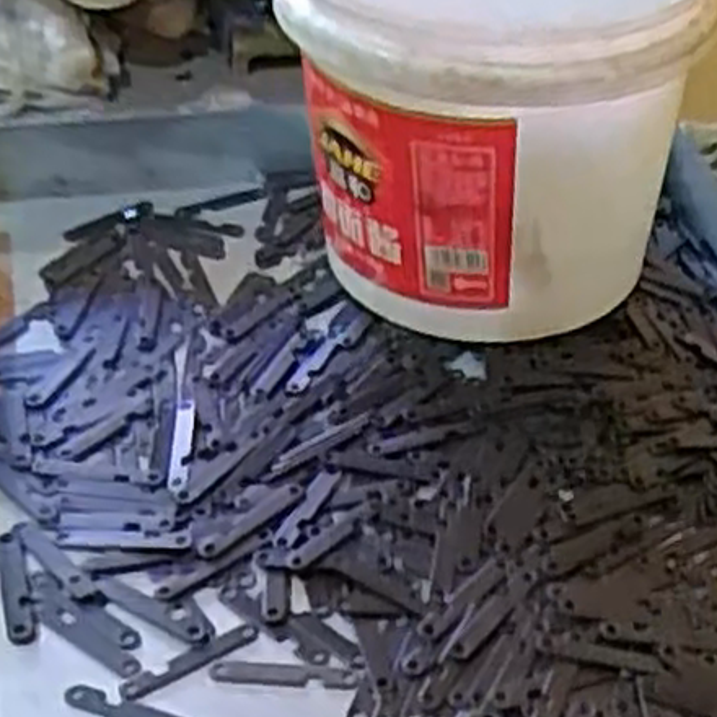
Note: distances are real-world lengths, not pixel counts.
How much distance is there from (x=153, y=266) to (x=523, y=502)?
0.231 meters

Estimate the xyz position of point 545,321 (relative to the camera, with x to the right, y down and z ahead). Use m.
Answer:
(0.088, -0.017, 0.567)

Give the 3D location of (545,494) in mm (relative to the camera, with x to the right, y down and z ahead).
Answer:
(77, 56, 492)

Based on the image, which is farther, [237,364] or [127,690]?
[237,364]

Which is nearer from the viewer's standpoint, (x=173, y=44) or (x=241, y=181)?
(x=241, y=181)

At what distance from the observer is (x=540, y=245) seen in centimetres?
53.4

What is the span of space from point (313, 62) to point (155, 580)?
0.731 feet

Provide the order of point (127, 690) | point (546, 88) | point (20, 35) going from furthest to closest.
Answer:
point (20, 35) → point (546, 88) → point (127, 690)

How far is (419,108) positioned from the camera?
1.614ft

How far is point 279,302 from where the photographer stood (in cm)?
59.9

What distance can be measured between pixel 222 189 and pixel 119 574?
0.897ft

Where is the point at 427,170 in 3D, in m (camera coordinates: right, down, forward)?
(0.029, -0.078, 0.512)

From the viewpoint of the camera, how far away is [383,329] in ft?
1.914

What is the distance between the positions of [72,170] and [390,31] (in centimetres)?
25.7

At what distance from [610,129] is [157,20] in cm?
203.4

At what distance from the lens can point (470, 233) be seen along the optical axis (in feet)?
1.731

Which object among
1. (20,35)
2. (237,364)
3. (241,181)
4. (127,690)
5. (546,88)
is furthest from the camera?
(20,35)

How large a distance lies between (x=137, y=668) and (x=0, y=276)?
252 millimetres

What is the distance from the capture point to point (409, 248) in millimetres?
549

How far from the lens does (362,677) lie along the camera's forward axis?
0.423m

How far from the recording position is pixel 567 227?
0.533 metres

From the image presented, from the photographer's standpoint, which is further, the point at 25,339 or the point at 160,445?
the point at 25,339

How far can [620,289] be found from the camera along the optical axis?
580mm
